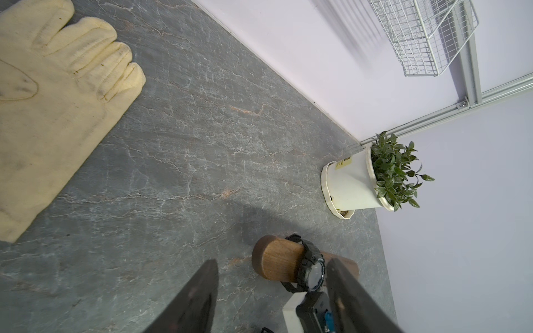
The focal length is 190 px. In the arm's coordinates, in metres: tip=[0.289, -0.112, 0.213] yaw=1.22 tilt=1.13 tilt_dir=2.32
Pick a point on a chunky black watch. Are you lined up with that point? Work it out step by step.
Chunky black watch: pixel (311, 268)
Going straight down, the gripper lands at: (155, 268)
Offset right in the image ≈ 0.167 m
Offset up in the image ≈ -0.002 m
Image right, in the arm's axes = (cos(yaw), sin(yaw)) = (cos(1.22), sin(1.22)) = (0.344, 0.939)
Image up, in the arm's axes = (-sin(yaw), cos(yaw)) = (-0.939, 0.344)
Move = offset right × image right + offset up × image up = 0.167 × (0.344, 0.939) + (-0.002) × (-0.939, 0.344) = (0.059, 0.156) m
Goal = tip + move = (0.289, -0.112) + (0.059, 0.156) = (0.348, 0.044) m
Distance to move = √(0.059² + 0.156²) = 0.167 m
Lined up (within 0.02 m)? 0.167 ≥ 0.02, so no
